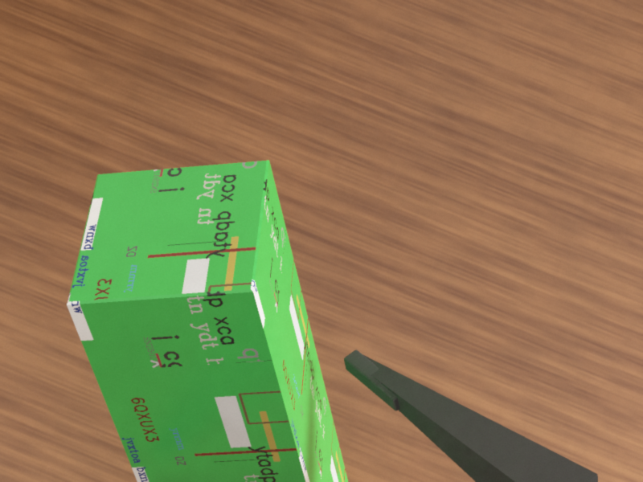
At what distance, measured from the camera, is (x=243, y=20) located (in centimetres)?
88.3

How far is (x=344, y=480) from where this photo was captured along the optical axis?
0.723 meters

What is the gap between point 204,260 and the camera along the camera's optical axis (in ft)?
1.836

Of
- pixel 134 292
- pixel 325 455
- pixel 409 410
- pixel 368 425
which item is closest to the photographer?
pixel 134 292

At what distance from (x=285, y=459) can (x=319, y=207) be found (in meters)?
0.265

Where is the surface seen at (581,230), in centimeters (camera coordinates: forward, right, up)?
(86.2, 14.3, 0.6)

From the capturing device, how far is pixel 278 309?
0.590 m

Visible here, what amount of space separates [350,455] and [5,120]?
0.263 meters

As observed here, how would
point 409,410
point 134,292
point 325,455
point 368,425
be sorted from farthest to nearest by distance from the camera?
point 368,425 > point 325,455 > point 409,410 > point 134,292

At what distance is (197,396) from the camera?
58.8cm

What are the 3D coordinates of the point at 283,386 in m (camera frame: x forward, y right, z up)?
(0.588, -0.014, -0.055)

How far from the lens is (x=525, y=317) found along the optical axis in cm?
84.6

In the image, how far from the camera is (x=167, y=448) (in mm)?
611

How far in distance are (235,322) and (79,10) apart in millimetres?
373

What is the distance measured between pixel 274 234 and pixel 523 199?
0.989 feet

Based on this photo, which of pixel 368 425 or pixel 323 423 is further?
pixel 368 425

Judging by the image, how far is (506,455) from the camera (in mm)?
589

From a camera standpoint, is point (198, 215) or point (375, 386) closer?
point (198, 215)

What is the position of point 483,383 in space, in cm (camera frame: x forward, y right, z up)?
(83.5, 8.6, -7.6)

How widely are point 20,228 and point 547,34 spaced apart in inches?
12.44

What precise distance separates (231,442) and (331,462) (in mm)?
94

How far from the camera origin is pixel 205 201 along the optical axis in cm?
58.2
